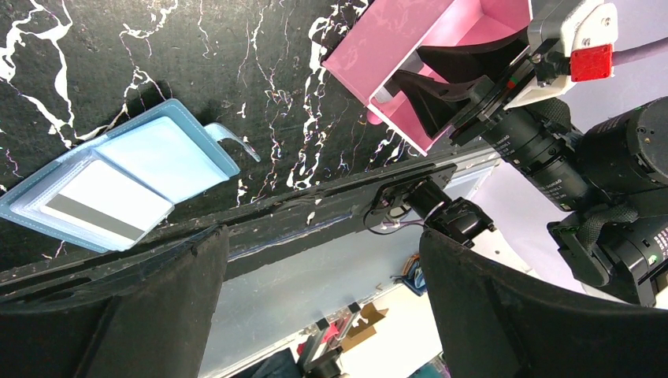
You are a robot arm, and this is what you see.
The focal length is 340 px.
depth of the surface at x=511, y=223 79.4 cm.
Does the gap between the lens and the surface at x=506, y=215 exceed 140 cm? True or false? False.
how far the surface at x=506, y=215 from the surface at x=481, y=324 81.1 cm.
